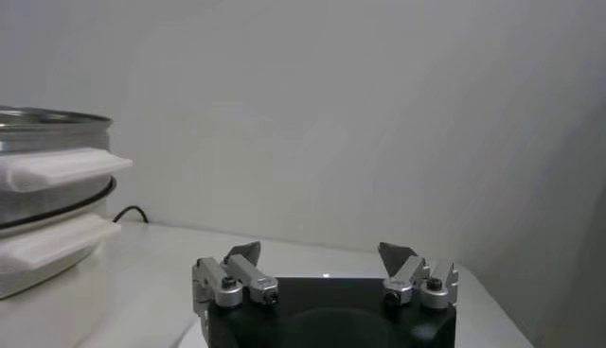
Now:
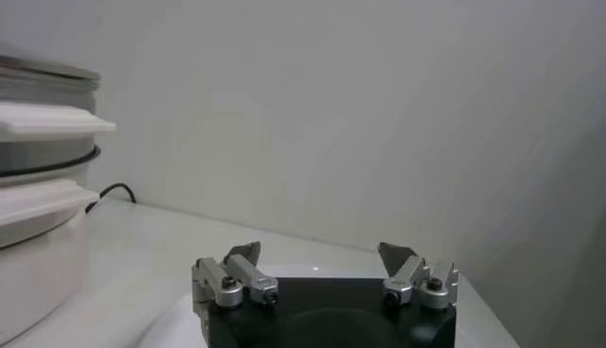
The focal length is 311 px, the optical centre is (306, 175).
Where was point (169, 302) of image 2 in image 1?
[191, 318]
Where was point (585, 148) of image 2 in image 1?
[578, 141]
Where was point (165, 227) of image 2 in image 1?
[179, 245]
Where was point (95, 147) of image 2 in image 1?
[111, 179]
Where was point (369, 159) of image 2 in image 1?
[370, 165]
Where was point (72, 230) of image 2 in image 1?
[98, 258]
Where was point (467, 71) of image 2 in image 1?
[458, 74]
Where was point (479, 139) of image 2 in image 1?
[475, 139]
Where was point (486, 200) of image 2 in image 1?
[486, 196]
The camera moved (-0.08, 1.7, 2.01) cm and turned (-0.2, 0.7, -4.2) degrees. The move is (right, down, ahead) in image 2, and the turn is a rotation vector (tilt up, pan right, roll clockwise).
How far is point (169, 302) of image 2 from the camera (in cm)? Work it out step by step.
Same point in image 1: (191, 318)
Lens distortion: small
Corrected for the turn = (191, 318) rotated by (0.2, -0.7, 4.2) degrees = (177, 308)
Parallax in x = 177 - 169 = 8 px, too small to triangulate
Depth by eye ≈ 33.7 cm
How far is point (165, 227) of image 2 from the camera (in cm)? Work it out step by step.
Same point in image 1: (179, 245)
Lens distortion: small
Corrected for the turn = (179, 245) rotated by (0.2, -0.7, 4.2) degrees = (170, 235)
Parallax in y = 235 - 227 = 8 px, too small to triangulate
Depth by eye ≈ 52.0 cm
